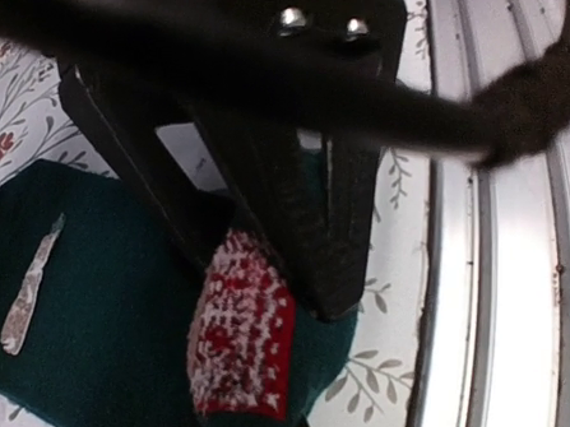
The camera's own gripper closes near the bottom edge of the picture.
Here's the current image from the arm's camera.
**Question:** In the approach direction, what's the distance between the fingertips and the socks at column 91, row 335?
**Answer:** About 3.2 centimeters along the axis.

**Question:** Is the socks at column 91, row 335 located on the left relative to the gripper in this image?
**Answer:** Yes.

